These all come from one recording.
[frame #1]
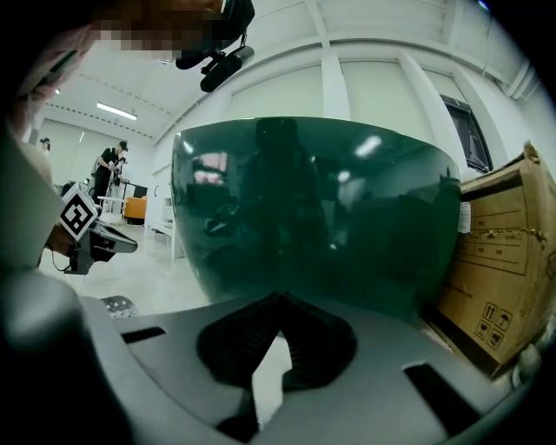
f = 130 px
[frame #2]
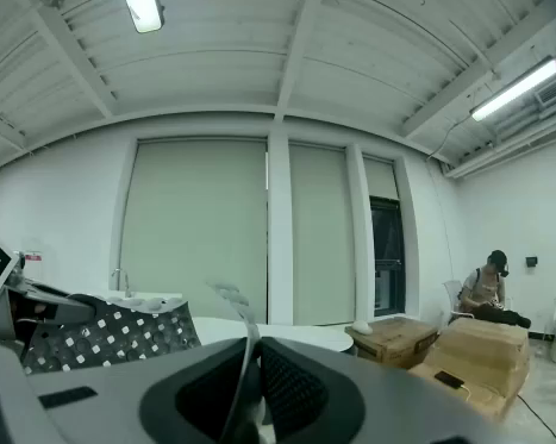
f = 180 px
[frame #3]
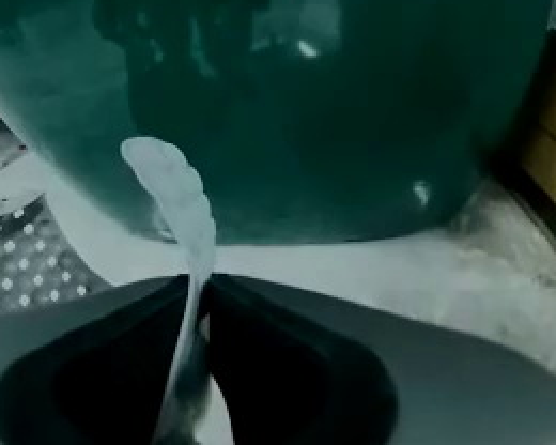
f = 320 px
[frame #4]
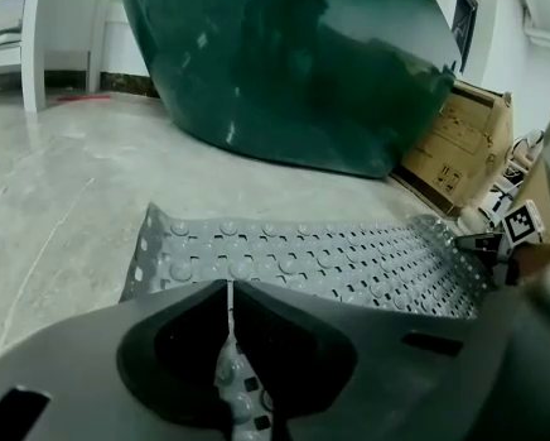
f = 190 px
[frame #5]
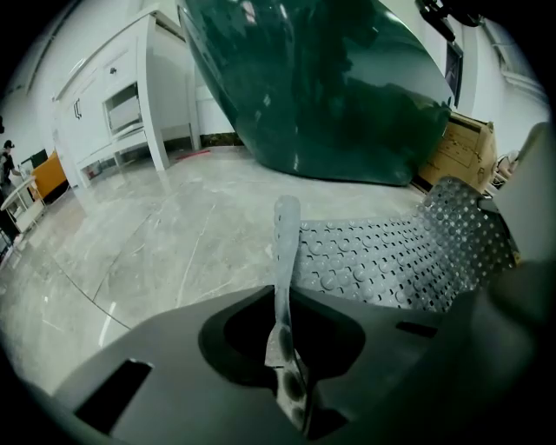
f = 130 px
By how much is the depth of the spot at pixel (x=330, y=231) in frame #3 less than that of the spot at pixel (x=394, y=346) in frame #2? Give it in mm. 418 mm
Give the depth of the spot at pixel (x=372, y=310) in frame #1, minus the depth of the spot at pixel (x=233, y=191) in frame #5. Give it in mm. -129 mm
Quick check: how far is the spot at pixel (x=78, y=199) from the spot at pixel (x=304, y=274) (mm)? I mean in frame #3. Approx. 511 mm
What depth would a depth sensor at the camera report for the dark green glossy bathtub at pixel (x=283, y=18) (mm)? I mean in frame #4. Approx. 202 mm
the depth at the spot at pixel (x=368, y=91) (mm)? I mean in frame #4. Approx. 330 mm
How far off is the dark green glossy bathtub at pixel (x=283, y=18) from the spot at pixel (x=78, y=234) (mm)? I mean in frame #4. Approx. 399 mm
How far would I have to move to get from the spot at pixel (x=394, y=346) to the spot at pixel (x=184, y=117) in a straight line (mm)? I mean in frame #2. Approx. 2852 mm
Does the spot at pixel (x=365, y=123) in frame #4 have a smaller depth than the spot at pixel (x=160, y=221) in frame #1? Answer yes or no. Yes
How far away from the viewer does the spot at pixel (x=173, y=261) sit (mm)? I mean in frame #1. Approx. 705 mm
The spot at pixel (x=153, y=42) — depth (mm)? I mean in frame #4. Approx. 220 mm
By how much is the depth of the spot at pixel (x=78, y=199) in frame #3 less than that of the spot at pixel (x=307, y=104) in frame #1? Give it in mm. 516 mm
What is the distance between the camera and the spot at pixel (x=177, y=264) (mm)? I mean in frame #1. Approx. 668 mm
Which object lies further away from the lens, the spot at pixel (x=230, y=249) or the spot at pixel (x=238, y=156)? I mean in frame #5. The spot at pixel (x=238, y=156)
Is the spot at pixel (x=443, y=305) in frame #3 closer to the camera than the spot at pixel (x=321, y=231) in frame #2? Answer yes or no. Yes
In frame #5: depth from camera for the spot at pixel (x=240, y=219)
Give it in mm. Approx. 248 mm
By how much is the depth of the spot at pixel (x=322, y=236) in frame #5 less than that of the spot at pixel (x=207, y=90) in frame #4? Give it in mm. 73 mm
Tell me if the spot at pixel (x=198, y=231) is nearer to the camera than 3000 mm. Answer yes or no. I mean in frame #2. Yes
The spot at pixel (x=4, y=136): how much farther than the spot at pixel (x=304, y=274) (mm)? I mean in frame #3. Approx. 334 mm
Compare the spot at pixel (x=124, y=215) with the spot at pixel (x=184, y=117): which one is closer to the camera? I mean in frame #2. The spot at pixel (x=124, y=215)
